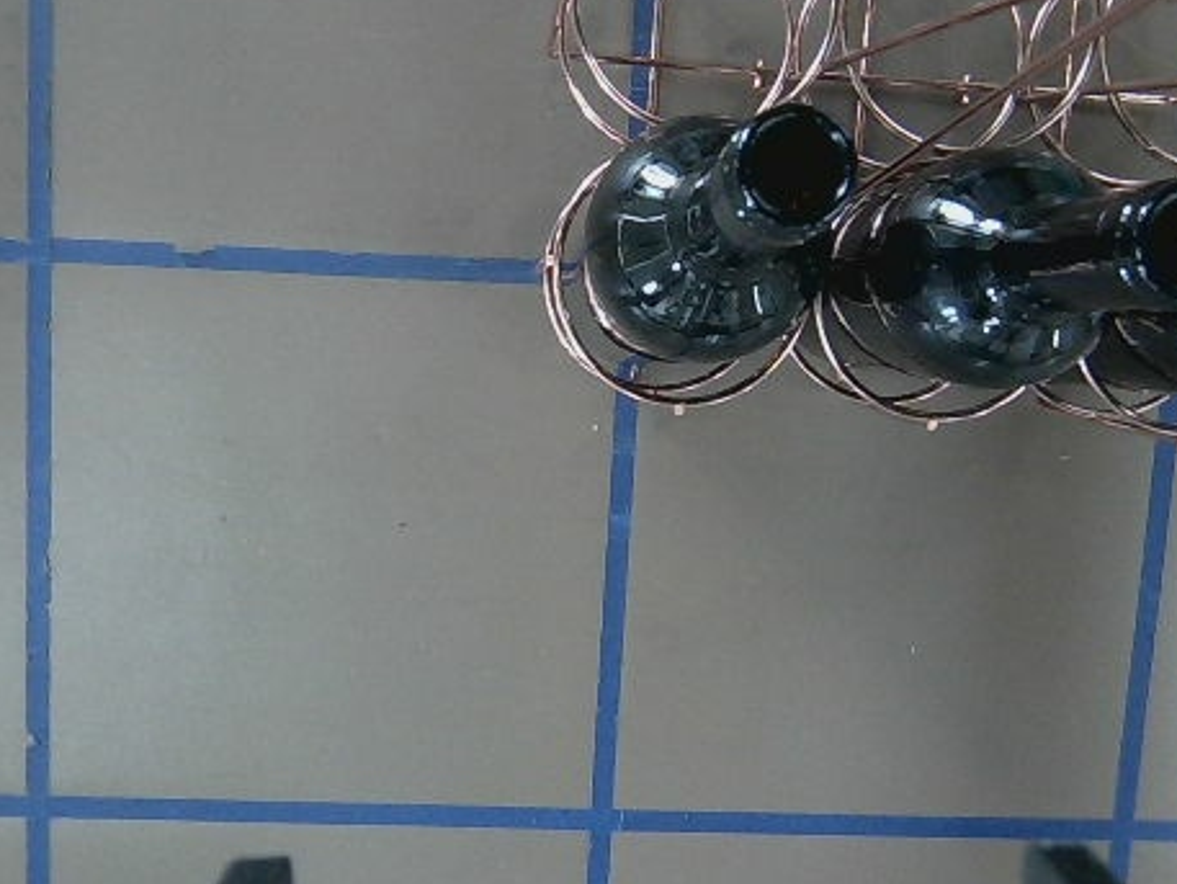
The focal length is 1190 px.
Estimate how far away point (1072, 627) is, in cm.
52.8
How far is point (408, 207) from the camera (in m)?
0.491
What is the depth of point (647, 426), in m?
0.507
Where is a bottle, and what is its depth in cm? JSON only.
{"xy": [678, 269], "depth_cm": 32.3}
